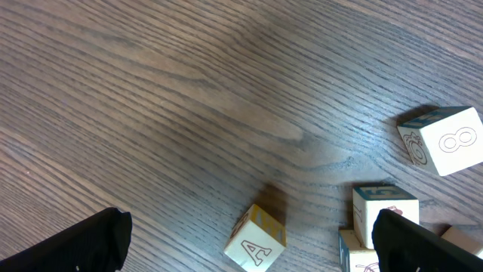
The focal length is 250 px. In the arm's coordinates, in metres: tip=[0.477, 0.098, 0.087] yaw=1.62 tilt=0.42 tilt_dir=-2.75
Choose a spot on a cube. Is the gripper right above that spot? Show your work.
Cube: at (443, 142)
Spot straight below the gripper: (258, 174)
Gap right in the picture ≈ 0.107 m
Gap up in the picture ≈ 0.030 m
Picture right, in the arm's axes = (cos(yaw), sin(yaw)) = (cos(1.62), sin(1.62)) = (-0.049, 0.999)
Picture up, in the arm's axes = (-sin(yaw), cos(yaw)) = (-0.999, -0.049)
Move = gap right × picture right + gap up × picture up = 0.107 × (-0.049, 0.999) + 0.030 × (-0.999, -0.049) = (-0.035, 0.105) m
Goal = tip + move = (0.477, 0.098) + (-0.035, 0.105) = (0.442, 0.203) m
Distance to move = √((-0.035)² + 0.105²) = 0.111 m
Lined up (within 0.02 m)? 0.111 ≥ 0.02, so no
